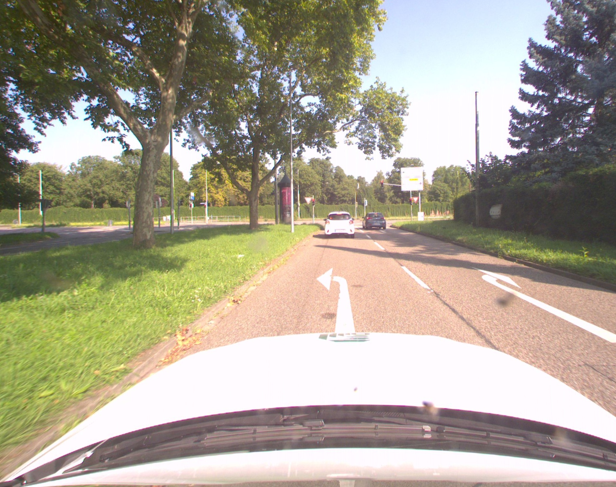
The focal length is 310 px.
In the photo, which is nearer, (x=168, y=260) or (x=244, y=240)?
(x=168, y=260)

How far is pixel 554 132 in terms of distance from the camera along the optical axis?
1375 cm

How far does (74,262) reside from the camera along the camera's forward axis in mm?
8905

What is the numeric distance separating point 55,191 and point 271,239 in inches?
3418

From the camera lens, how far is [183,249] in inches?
430

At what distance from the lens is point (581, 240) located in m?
11.0

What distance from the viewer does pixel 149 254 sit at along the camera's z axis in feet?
32.2

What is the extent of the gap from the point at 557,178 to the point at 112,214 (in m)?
75.3

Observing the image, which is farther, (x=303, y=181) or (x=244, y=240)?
(x=303, y=181)

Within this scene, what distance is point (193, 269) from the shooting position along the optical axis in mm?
7550

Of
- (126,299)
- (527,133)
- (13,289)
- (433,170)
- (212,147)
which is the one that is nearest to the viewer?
(126,299)

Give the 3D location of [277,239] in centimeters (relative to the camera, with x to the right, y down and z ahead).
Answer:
(-123, -20, 1408)

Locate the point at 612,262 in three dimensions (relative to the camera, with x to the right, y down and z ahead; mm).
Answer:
(6732, 424, 6282)

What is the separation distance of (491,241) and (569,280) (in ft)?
18.7

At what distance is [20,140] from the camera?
28.5 meters

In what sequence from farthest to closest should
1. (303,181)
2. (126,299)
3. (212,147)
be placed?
1. (303,181)
2. (212,147)
3. (126,299)

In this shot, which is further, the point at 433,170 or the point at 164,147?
the point at 433,170

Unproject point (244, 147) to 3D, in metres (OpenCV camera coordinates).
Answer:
(-4.43, -6.84, 22.64)

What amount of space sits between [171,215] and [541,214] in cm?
1999

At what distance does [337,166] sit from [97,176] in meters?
53.9

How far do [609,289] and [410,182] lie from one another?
2686 cm

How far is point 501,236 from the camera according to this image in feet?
40.3

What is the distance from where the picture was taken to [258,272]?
7.63 m
